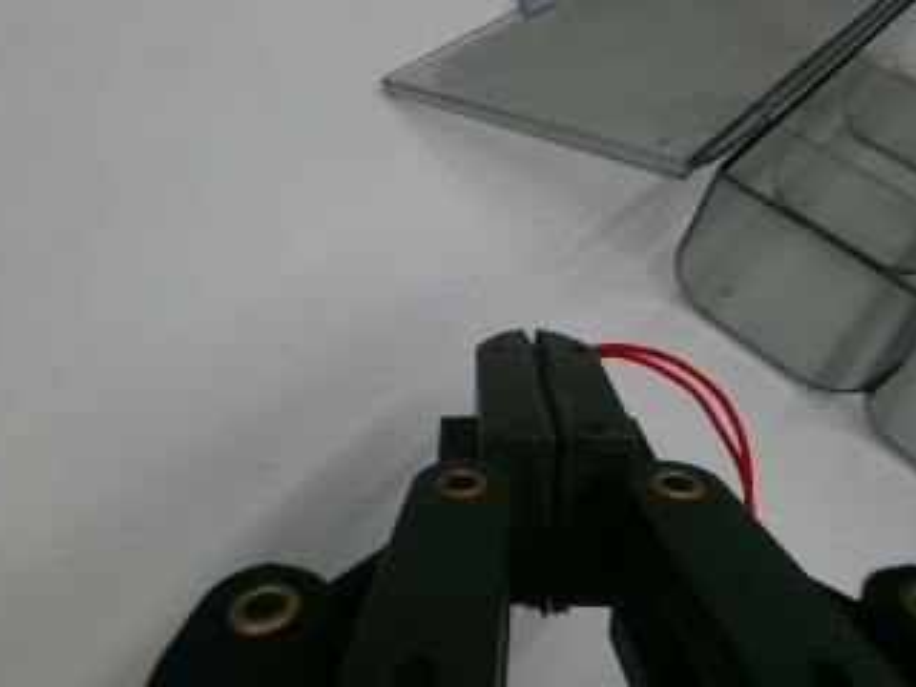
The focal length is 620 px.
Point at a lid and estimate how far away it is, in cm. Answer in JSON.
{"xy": [642, 78], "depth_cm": 25.0}
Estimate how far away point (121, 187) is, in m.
0.193
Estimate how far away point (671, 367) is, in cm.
17.4
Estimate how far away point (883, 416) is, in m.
0.169
